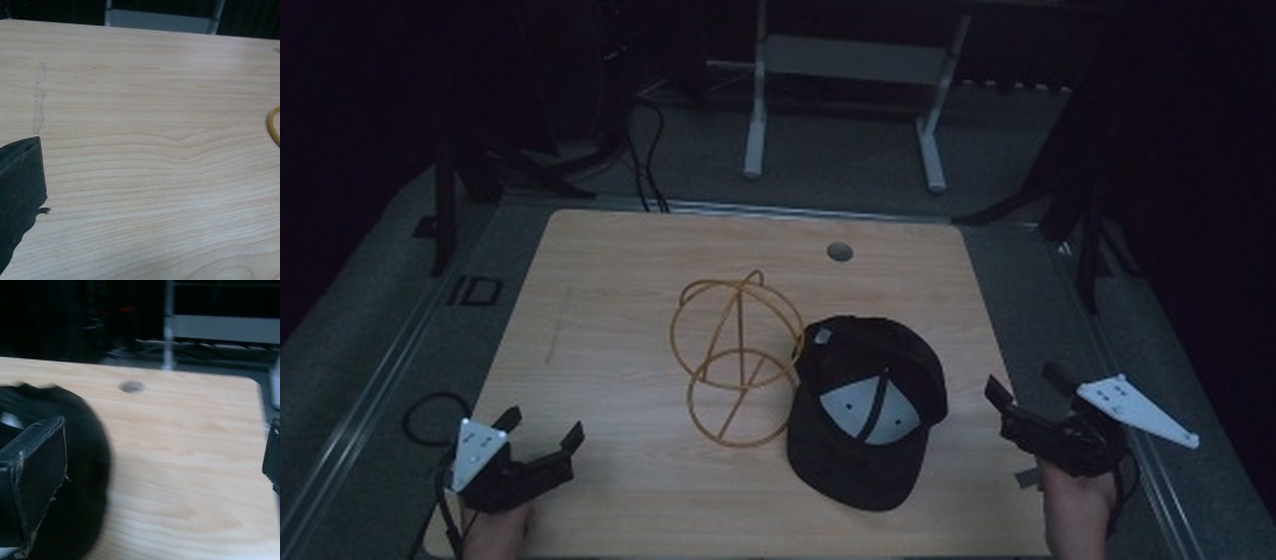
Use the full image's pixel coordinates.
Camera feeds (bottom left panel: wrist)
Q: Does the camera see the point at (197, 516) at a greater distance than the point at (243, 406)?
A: No
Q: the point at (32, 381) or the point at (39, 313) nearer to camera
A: The point at (32, 381)
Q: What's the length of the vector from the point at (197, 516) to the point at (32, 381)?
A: 1.5 ft
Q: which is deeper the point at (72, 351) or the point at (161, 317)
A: The point at (161, 317)
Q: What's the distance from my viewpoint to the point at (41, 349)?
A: 6.0 ft
